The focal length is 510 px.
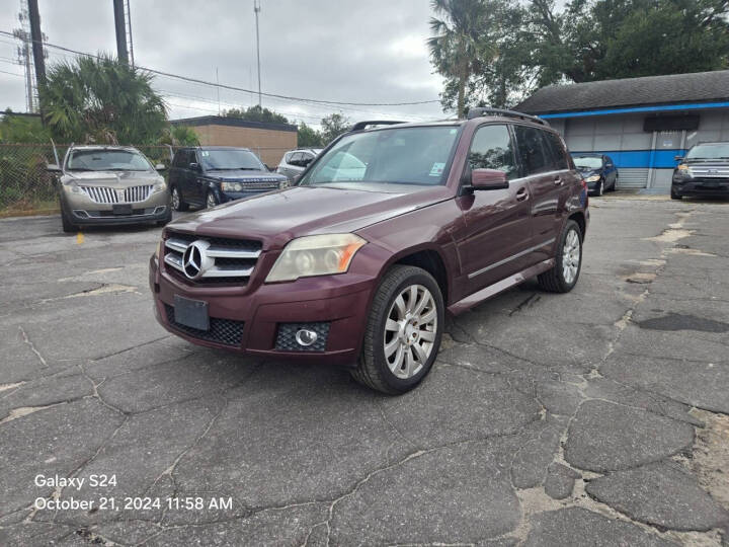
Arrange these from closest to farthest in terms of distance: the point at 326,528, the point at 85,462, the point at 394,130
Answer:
1. the point at 326,528
2. the point at 85,462
3. the point at 394,130

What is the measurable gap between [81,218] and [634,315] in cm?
893

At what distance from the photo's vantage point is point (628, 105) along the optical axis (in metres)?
20.7

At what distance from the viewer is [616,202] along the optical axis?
16047mm

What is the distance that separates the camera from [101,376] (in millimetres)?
3363

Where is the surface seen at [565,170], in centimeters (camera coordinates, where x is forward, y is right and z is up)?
(523, 205, 105)

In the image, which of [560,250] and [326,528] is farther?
[560,250]

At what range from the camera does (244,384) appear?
3.20m

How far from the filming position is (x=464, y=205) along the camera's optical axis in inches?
137

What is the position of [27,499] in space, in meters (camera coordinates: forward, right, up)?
(2.16, -1.42, -0.95)

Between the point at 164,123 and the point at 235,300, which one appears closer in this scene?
the point at 235,300

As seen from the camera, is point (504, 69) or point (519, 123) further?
point (504, 69)

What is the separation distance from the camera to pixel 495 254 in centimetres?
386

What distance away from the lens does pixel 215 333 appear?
284 centimetres

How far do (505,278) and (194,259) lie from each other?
2420 millimetres

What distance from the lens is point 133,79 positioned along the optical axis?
1558 cm

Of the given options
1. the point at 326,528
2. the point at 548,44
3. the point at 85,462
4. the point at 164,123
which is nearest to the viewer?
the point at 326,528

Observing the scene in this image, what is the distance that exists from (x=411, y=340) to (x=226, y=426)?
3.71 ft

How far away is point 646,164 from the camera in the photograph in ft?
69.3

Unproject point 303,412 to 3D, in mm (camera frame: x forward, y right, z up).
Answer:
(2855, -341, -776)

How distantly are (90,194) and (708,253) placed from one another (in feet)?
32.9

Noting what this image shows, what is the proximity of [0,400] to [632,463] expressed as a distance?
11.3 feet

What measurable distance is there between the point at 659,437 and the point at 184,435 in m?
2.41
